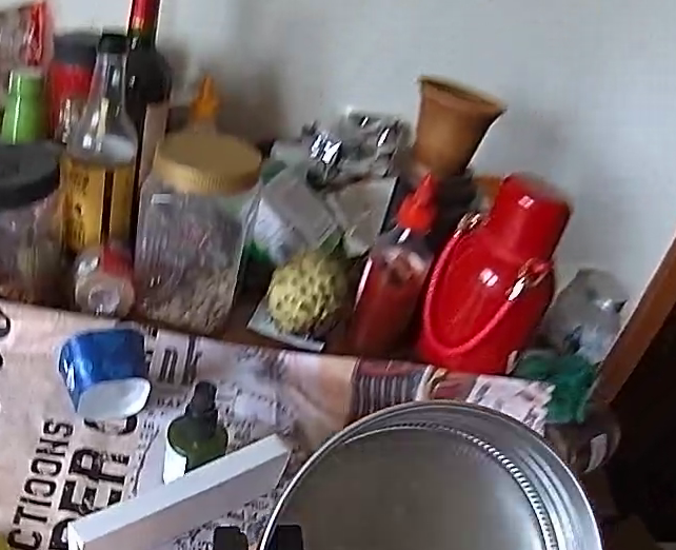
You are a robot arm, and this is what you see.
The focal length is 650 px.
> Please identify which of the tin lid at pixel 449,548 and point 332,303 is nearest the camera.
the tin lid at pixel 449,548
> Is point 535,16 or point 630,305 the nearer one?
point 535,16
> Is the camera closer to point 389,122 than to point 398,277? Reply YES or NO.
NO
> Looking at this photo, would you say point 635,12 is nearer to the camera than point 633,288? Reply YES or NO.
YES
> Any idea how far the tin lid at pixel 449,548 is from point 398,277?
46 cm
